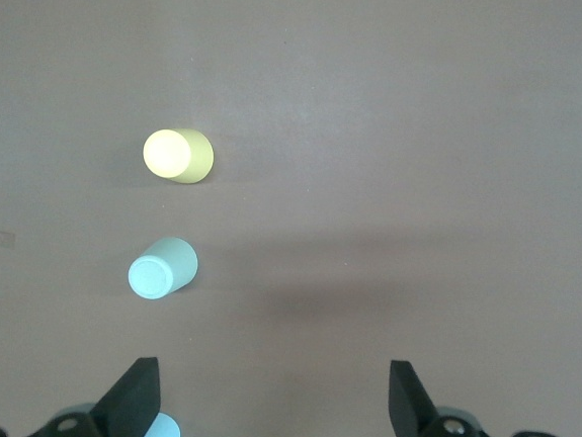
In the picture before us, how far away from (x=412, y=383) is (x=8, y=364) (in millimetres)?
684

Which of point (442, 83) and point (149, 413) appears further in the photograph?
point (442, 83)

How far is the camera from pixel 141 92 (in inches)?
21.24

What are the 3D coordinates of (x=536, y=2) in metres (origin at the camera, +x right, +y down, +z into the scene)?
(0.323, -0.284, 0.506)

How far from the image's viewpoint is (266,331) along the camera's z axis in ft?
1.886

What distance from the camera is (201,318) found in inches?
22.70

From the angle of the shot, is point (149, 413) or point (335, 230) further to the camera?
point (335, 230)

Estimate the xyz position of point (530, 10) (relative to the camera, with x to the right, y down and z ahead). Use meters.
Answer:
(0.316, -0.275, 0.507)

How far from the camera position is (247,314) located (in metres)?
0.573

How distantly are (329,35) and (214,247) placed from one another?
32.9 centimetres

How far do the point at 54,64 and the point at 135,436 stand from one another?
0.565m

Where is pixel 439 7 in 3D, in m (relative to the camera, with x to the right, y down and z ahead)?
(0.196, -0.278, 0.512)

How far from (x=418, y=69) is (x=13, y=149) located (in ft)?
1.860

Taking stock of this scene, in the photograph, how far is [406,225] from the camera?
21.59 inches

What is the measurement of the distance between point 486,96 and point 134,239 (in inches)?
20.80

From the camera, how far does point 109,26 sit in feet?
1.739

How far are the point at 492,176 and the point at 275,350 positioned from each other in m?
0.398

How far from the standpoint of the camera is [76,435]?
0.336 ft

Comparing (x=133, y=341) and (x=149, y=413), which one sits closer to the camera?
(x=149, y=413)

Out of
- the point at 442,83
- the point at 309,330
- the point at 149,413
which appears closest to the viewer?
the point at 149,413

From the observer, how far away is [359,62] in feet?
1.719

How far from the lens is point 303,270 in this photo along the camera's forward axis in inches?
22.11

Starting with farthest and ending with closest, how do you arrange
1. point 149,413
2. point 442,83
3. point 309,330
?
point 309,330 → point 442,83 → point 149,413
